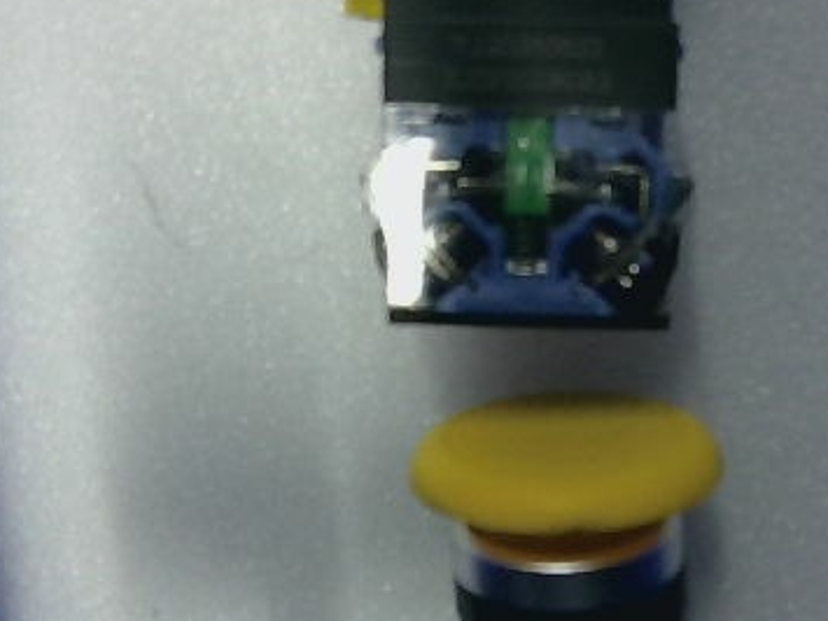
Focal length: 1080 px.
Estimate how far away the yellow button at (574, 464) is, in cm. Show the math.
Physical size ≈ 3.9 cm
Edges: (414, 464), (719, 464)
Size in pixels = 719 − 414 = 305 px
Depth = focal length × physical size ÷ size in pixels = 1080 × 3.9 ÷ 305 = 13.8 cm
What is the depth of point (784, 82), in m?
0.15
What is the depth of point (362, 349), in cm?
15.4
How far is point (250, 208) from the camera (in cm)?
15.1
